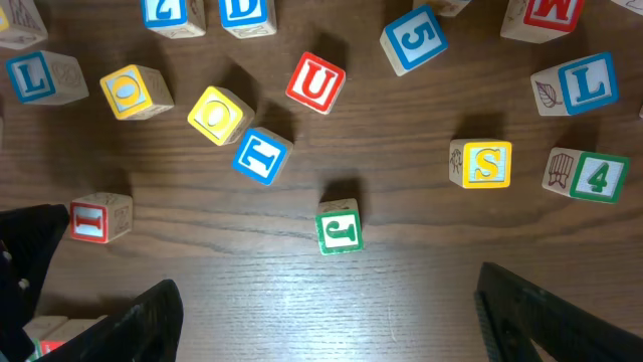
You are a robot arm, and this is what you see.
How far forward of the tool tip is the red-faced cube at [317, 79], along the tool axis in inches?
approximately 5.7 in
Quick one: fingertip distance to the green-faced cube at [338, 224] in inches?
approximately 5.1 in
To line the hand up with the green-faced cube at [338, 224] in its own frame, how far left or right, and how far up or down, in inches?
0.5 in right, then 2.0 in down
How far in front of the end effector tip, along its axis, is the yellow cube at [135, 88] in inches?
approximately 6.0 in
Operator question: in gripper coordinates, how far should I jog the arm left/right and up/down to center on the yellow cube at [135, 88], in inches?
4.9 in left, then 1.4 in up
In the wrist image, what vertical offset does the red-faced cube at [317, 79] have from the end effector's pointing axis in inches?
1.7 in up
